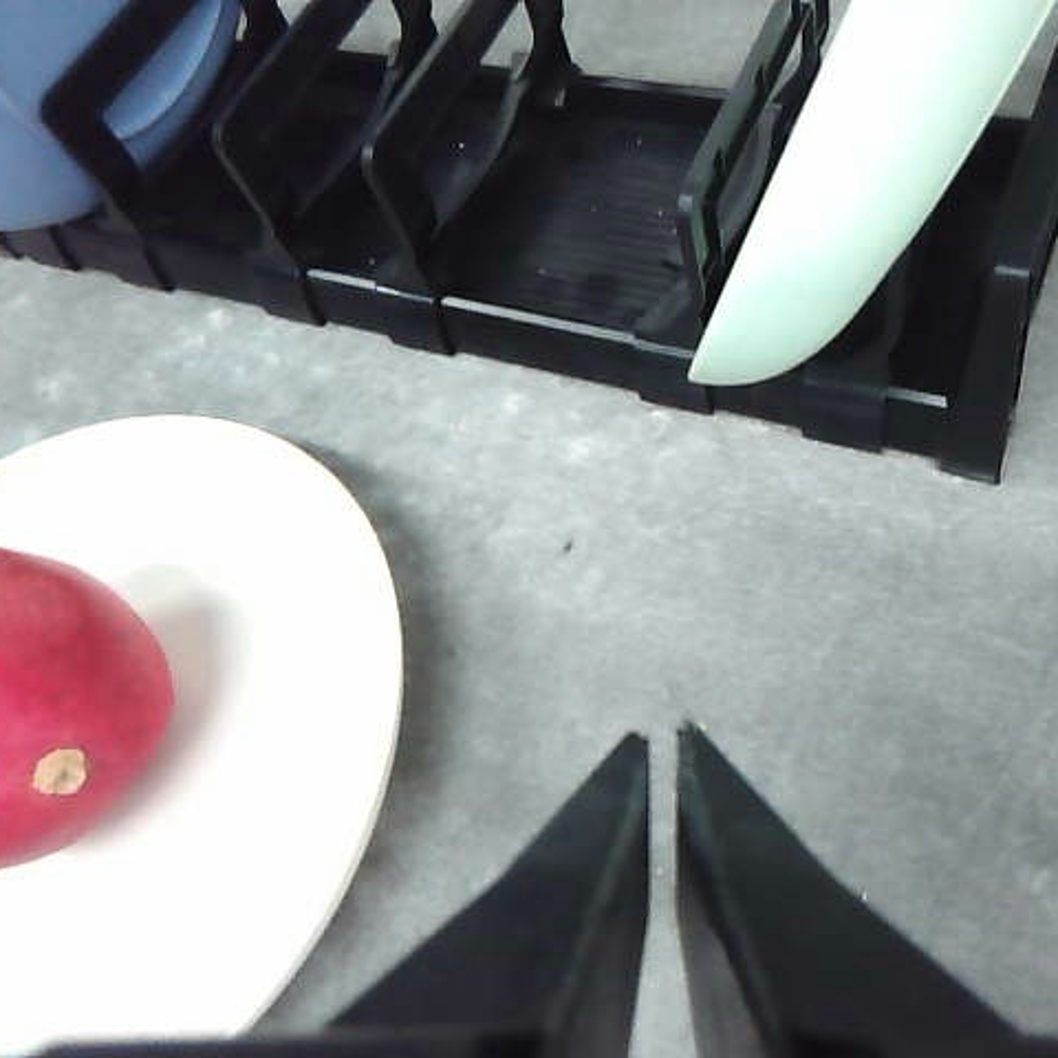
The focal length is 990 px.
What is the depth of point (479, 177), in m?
0.323
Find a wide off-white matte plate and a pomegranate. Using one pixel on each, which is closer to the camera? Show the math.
Wide off-white matte plate: pixel (913, 82), depth ≈ 14.6 cm
Pomegranate: pixel (51, 673), depth ≈ 22.3 cm
Depths: 14.6 < 22.3
Closer: wide off-white matte plate
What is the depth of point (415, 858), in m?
0.248
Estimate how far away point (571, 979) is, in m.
0.073
